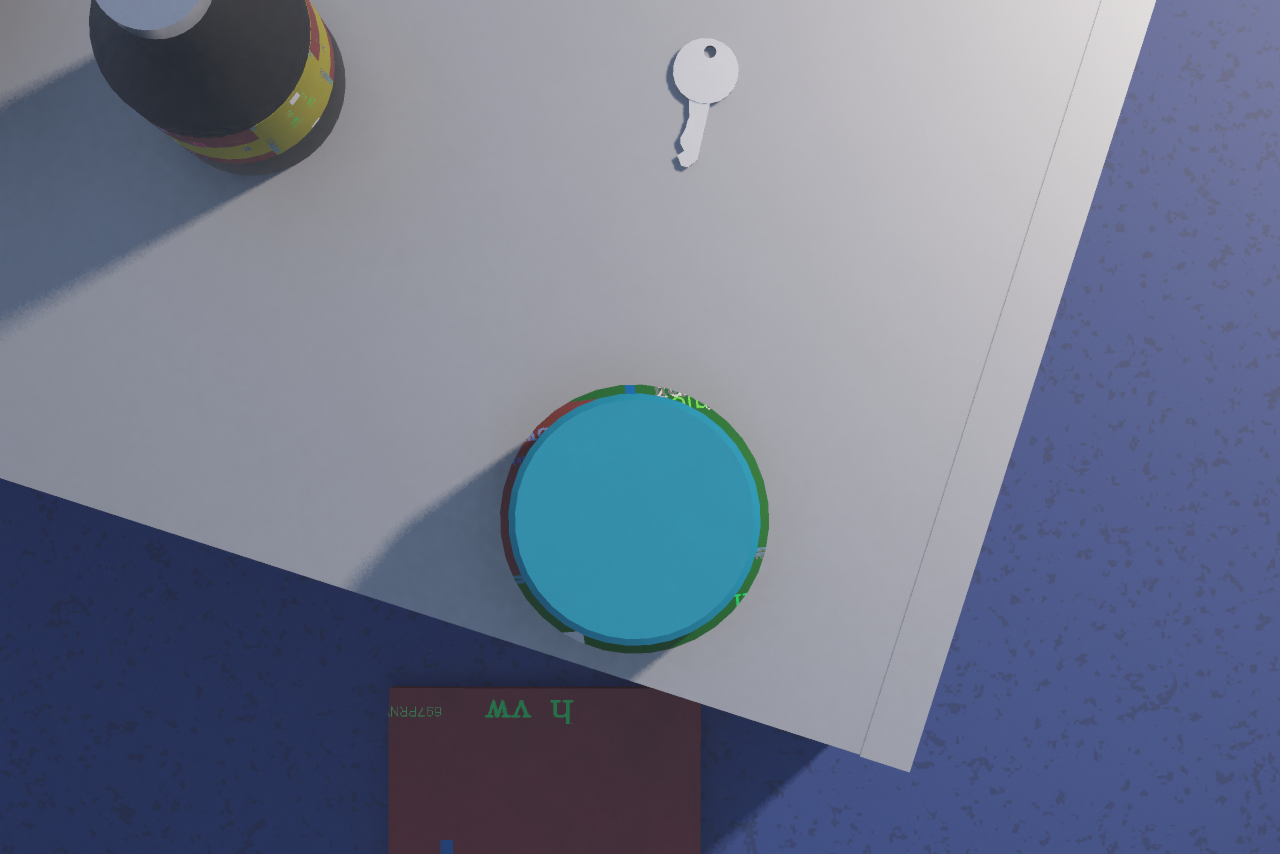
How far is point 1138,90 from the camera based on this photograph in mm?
1339

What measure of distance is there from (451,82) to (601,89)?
4.8 centimetres

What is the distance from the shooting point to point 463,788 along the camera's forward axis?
4.333 feet

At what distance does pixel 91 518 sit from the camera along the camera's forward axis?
1.336m

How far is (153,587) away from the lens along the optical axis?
4.381ft

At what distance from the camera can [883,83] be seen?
3.553ft

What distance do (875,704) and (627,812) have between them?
10.31 inches

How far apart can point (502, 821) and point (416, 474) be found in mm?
278

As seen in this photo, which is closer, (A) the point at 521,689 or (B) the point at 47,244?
(B) the point at 47,244

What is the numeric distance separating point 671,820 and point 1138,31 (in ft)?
1.302

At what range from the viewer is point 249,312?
1081 millimetres

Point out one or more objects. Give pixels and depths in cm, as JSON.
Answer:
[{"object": "jar", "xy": [634, 519], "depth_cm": 98.5}]

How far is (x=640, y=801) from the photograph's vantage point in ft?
4.332

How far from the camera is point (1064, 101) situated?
3.552 feet

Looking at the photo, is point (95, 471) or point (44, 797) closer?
point (95, 471)

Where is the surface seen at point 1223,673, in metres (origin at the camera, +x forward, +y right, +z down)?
(1.335, 0.231, 0.098)

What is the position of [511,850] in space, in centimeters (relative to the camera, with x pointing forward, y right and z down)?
(132.0, -5.0, 16.6)
